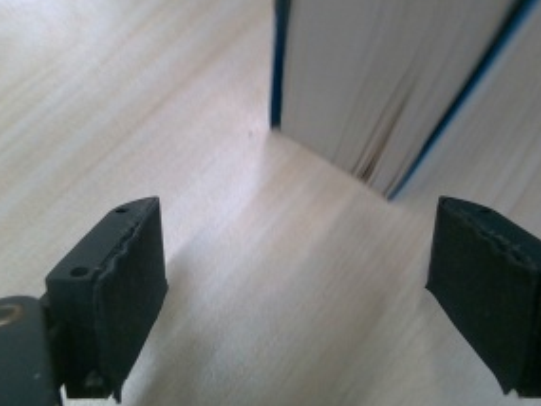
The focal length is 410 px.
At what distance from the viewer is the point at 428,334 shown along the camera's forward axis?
0.12 metres

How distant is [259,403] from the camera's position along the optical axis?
4.38 inches

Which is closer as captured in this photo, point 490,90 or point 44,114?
point 44,114

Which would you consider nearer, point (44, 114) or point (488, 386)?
point (488, 386)

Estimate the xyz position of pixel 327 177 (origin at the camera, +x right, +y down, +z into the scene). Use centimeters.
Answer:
(1.9, -0.9, 14.0)

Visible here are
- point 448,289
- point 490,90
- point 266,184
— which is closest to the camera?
point 448,289

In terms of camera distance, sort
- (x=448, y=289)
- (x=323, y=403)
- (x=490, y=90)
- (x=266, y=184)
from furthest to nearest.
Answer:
1. (x=490, y=90)
2. (x=266, y=184)
3. (x=323, y=403)
4. (x=448, y=289)

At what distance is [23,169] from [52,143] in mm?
12

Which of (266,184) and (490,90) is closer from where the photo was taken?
(266,184)

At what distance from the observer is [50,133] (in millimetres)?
136

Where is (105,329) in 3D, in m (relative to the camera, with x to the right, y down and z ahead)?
(-0.026, 0.020, 0.065)

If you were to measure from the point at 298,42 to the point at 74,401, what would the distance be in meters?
0.10

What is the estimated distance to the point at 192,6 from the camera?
0.16 metres

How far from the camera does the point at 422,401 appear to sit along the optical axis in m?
0.12

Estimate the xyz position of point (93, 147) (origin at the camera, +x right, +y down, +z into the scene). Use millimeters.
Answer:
(-59, -19, 136)

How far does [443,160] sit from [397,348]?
6.7cm

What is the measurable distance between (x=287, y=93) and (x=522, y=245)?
0.08 meters

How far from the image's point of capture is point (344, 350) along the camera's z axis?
0.12m

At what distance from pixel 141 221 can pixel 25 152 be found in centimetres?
7.7

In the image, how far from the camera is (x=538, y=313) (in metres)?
0.07

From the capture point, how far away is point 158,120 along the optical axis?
142 mm

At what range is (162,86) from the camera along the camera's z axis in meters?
0.15

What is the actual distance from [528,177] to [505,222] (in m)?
0.08
